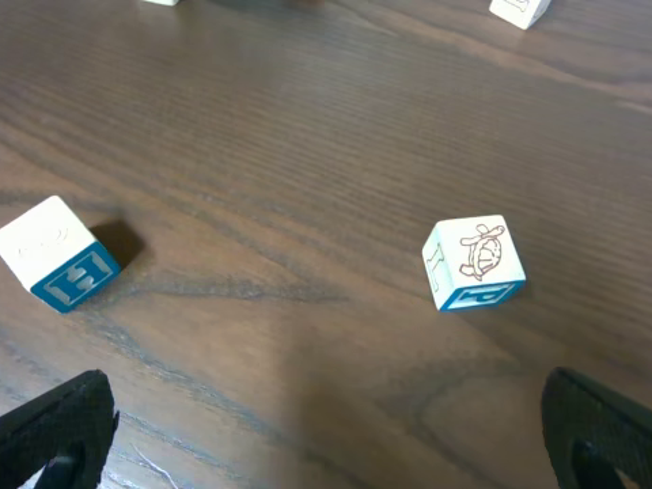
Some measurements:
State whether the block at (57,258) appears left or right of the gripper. left
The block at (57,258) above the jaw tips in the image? yes
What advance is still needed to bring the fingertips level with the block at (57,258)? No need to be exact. 8 cm
